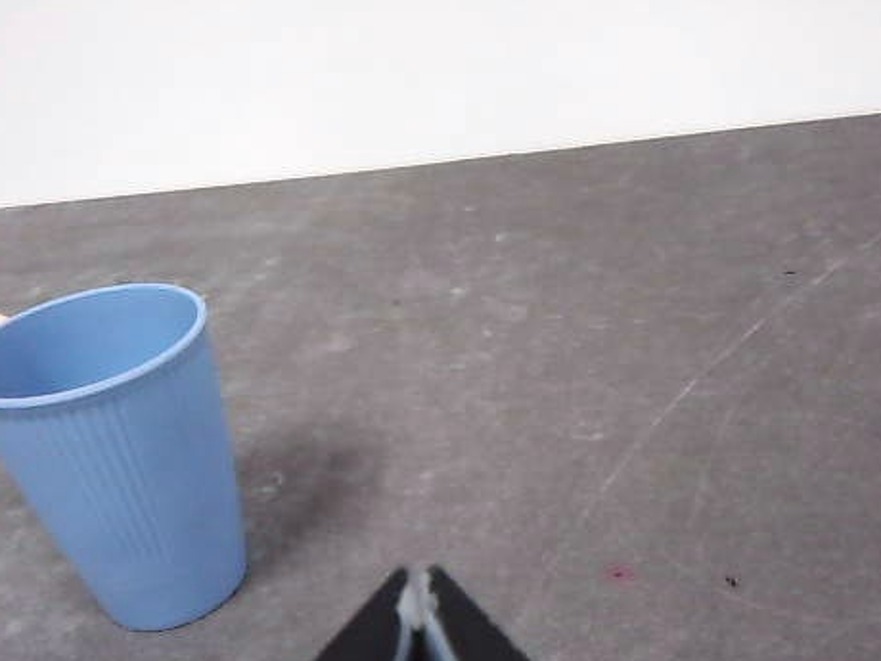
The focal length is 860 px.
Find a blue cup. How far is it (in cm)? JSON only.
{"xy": [90, 391], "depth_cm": 24.9}
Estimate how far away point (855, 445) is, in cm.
33.5
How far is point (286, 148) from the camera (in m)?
0.773
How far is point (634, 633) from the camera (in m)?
0.275
